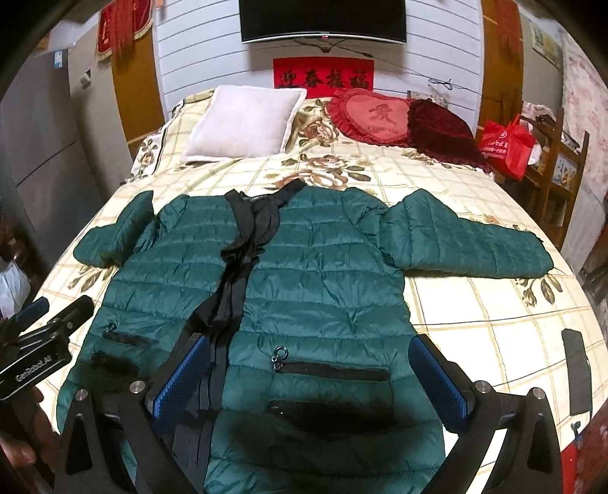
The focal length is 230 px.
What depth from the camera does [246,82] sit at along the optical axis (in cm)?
87.1

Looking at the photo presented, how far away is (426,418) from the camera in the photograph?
0.162 metres

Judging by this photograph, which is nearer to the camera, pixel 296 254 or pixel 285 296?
pixel 285 296

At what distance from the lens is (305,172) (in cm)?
60.0

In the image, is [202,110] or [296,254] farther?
[202,110]

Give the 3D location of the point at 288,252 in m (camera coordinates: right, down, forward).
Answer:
(-0.025, -0.025, 0.336)

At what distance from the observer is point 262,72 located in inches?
32.97

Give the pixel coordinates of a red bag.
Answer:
[507,146]

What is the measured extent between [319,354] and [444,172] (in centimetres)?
72.4

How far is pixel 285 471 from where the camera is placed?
0.142 meters

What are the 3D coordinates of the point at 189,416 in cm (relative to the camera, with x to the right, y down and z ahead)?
(-11.1, 14.0, 17.0)

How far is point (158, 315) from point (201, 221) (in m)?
0.209

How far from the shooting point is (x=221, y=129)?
0.713 metres

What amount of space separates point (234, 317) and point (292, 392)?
113 mm

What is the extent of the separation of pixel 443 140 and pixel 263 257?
109.7 cm

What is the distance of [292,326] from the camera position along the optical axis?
24.9cm

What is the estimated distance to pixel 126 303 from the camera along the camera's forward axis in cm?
27.1

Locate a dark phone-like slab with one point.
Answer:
(575, 371)

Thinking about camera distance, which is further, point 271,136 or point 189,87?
point 189,87

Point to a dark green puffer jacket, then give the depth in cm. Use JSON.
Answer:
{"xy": [326, 274], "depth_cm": 30.7}
